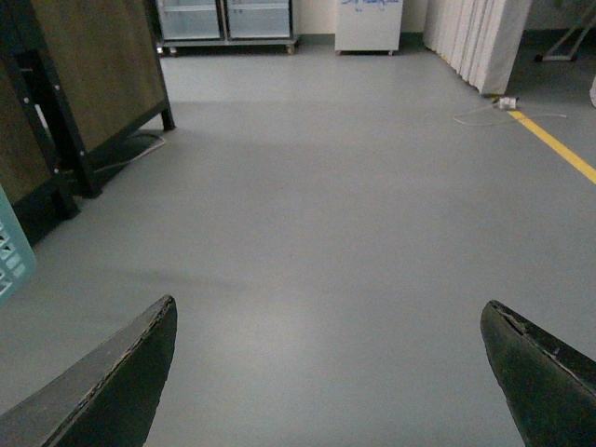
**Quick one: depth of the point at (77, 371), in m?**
0.070 meters

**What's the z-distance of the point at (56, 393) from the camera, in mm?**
65 millimeters

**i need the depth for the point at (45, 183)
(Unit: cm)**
103.3 centimeters

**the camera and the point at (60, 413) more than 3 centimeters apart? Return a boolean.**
true

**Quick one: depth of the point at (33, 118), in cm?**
98.2 centimeters

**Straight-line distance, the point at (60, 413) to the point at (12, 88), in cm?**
115.3 centimeters

